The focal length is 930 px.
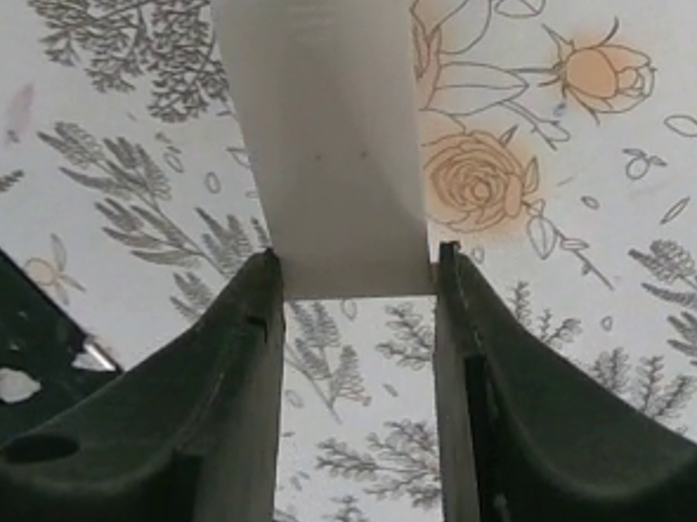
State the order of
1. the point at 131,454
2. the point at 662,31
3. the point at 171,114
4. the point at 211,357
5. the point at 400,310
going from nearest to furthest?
the point at 131,454 → the point at 211,357 → the point at 662,31 → the point at 171,114 → the point at 400,310

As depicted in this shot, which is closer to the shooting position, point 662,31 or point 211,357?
point 211,357

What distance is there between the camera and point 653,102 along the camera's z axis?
194 mm

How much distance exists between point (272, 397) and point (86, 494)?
7.2 cm

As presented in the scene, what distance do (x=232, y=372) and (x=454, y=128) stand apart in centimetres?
11.9

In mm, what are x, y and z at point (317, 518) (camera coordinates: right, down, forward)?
(-9, 77, 289)

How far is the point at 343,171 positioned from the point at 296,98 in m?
0.015

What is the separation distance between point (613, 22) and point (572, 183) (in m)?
0.039

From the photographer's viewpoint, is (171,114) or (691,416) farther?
(691,416)

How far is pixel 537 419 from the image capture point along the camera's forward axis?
0.084 meters

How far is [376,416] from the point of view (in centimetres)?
26.1

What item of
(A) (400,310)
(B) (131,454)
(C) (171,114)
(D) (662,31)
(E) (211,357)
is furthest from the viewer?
(A) (400,310)

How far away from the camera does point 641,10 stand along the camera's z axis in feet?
0.597

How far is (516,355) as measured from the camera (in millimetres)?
101

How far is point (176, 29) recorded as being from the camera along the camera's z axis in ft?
0.652

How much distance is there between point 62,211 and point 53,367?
0.059m

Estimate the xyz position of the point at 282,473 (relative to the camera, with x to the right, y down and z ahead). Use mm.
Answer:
(-19, 61, 279)

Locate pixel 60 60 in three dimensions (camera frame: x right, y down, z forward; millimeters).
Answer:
(-65, -45, 207)

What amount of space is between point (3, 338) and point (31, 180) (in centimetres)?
5.9

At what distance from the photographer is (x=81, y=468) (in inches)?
2.70

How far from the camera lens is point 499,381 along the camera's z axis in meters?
0.093

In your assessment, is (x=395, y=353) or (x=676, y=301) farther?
(x=395, y=353)

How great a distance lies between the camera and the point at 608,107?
0.642 feet
